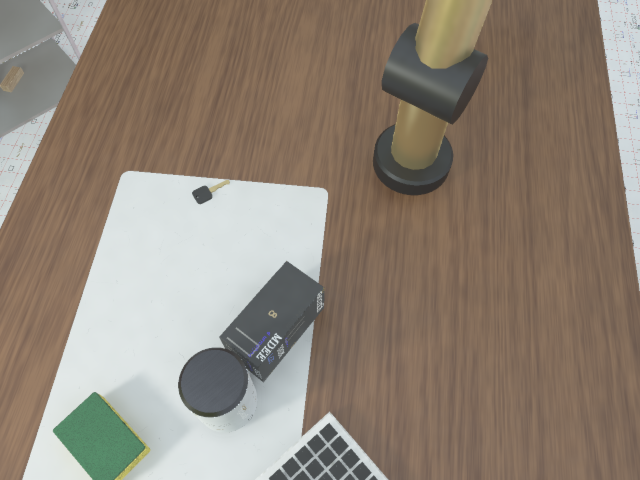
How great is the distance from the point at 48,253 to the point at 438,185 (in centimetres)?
56.6

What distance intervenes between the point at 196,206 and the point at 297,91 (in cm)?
26.6

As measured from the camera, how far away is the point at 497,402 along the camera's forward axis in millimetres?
678

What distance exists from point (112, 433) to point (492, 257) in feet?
1.766

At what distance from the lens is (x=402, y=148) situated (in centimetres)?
77.0

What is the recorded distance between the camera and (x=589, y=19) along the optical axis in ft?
3.266

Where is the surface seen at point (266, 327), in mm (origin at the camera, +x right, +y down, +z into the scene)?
(-63, 103, 646)

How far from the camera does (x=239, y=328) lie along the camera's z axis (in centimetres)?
64.6

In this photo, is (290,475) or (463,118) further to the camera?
(463,118)

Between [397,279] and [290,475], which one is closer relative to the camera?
[290,475]

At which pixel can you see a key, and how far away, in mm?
(207, 192), 814 mm

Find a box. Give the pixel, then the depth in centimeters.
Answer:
(274, 320), 65.0 centimeters

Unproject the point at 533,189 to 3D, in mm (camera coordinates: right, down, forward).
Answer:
(320, -76, 824)

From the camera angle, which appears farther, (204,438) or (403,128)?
(403,128)

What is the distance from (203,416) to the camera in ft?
1.857

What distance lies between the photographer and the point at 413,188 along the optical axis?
797 millimetres

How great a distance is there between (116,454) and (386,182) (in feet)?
1.647

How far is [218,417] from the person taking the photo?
0.570 metres

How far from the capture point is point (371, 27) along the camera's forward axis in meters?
0.983
